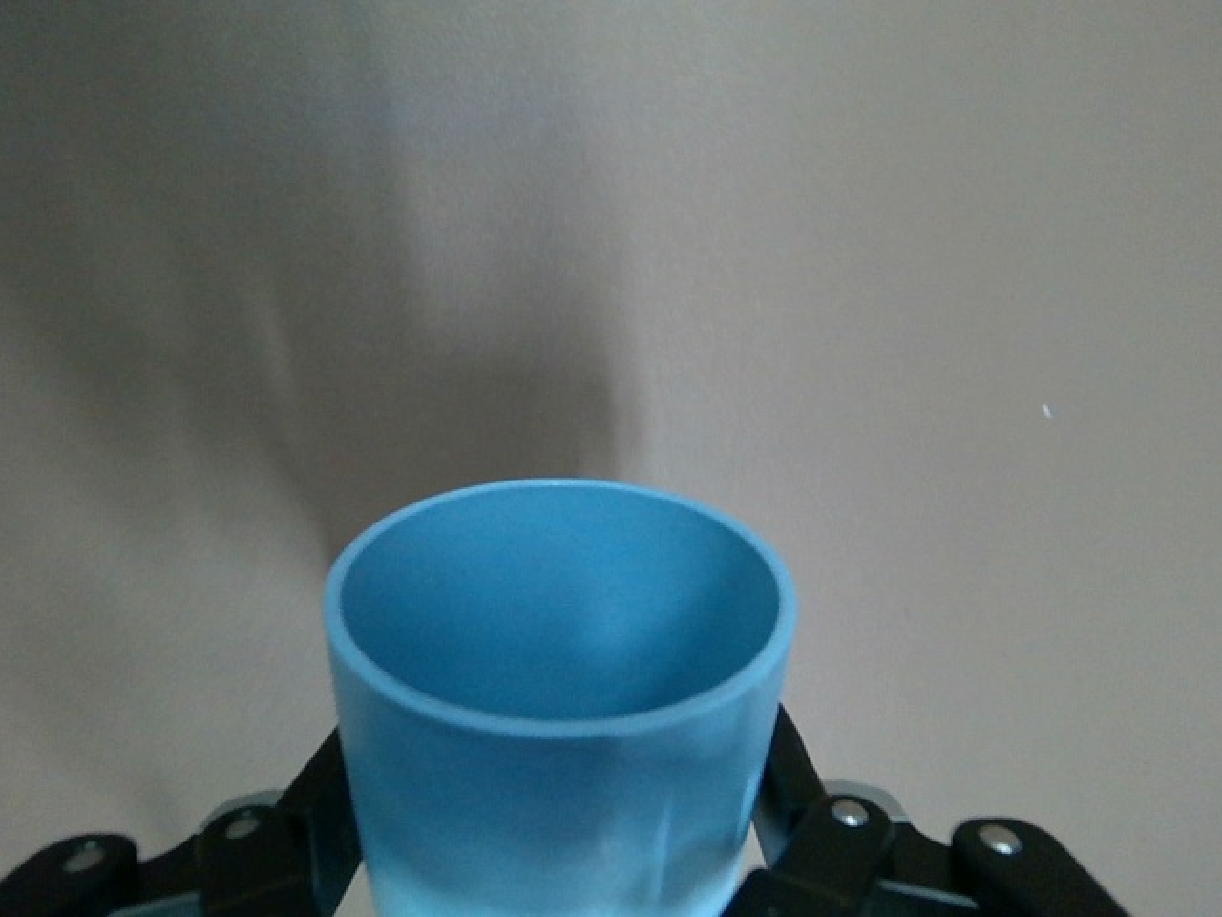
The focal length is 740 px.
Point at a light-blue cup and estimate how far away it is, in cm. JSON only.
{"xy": [558, 650], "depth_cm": 16.3}
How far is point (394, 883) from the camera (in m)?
0.114
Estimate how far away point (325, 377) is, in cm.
18.4
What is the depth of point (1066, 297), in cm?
22.7
